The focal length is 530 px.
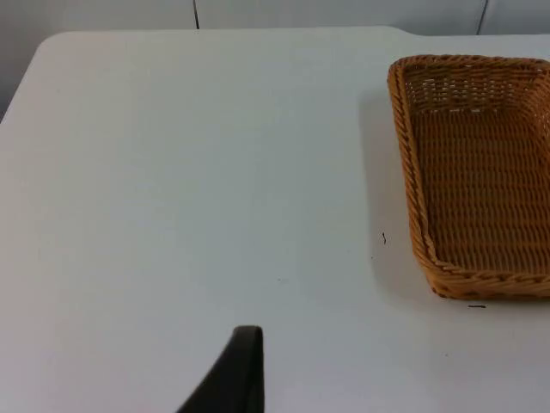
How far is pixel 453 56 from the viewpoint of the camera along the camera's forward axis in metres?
0.568

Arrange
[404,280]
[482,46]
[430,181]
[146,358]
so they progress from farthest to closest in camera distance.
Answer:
[482,46], [430,181], [404,280], [146,358]

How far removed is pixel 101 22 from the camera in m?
0.712

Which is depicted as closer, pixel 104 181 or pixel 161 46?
pixel 104 181

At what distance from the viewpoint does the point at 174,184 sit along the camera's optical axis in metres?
0.538

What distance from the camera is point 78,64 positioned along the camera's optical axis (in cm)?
67.4

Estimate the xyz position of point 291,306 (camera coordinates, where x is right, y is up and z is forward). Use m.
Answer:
(0.011, -0.077, 0.447)

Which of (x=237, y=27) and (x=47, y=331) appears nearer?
(x=47, y=331)

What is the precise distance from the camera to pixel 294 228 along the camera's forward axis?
50.2 cm

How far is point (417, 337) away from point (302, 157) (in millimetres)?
228

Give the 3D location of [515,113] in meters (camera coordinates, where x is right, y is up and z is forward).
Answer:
(0.261, 0.113, 0.587)

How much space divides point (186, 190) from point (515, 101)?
0.370 m

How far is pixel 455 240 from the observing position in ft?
1.556

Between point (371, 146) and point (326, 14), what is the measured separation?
244 mm

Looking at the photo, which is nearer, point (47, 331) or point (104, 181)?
point (47, 331)

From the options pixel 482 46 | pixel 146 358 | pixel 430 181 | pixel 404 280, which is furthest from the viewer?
pixel 482 46

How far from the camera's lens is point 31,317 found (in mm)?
440

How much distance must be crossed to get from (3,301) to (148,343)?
134 millimetres

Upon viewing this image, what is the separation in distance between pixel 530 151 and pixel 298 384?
346 mm

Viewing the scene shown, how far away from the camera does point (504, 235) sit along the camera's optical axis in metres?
0.479

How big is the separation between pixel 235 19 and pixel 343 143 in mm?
263

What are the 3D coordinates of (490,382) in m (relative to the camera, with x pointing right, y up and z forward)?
(0.161, -0.127, 0.405)

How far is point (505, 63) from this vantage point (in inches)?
22.09
